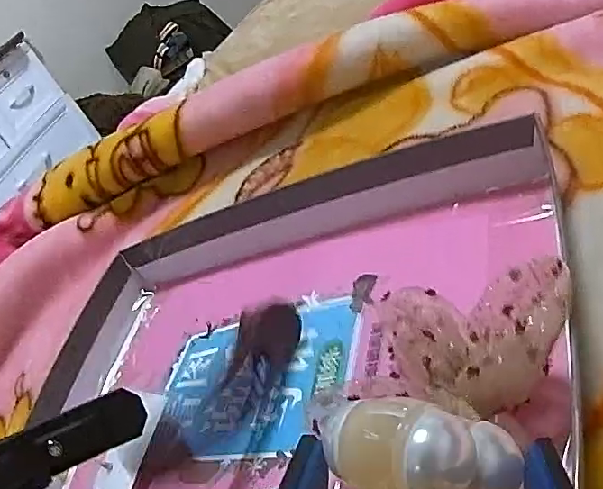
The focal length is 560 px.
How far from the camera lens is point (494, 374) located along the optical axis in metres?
0.156

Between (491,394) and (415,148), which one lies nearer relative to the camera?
(491,394)

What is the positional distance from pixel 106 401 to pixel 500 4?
0.378 meters

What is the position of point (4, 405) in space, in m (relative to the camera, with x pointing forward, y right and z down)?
(0.443, -0.282, 0.133)

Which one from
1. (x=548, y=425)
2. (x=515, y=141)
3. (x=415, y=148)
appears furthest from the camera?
(x=415, y=148)

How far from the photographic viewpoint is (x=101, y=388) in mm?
351

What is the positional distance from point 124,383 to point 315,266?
0.148 m

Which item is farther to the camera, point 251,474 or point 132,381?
point 132,381

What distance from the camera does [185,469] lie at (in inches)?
9.80

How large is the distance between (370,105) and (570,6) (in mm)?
175

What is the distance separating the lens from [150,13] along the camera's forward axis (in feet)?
7.114

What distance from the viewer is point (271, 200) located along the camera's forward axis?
334 millimetres

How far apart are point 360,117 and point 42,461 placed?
1.138 ft

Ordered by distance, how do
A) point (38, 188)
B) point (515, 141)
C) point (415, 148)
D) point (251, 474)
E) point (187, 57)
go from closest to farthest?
point (251, 474)
point (515, 141)
point (415, 148)
point (38, 188)
point (187, 57)

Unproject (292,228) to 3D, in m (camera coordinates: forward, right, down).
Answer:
(0.338, -0.006, -0.010)

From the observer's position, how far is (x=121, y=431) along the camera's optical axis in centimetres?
18.8

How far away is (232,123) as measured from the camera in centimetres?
47.8

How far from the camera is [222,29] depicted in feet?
7.243

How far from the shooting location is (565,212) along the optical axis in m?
0.245

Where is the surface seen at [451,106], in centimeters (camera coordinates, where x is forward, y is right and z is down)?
(37.4, 10.2, -9.9)

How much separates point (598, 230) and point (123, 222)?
17.25 inches

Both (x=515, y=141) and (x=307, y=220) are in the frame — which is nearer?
(x=515, y=141)

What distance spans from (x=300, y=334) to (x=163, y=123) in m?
0.301
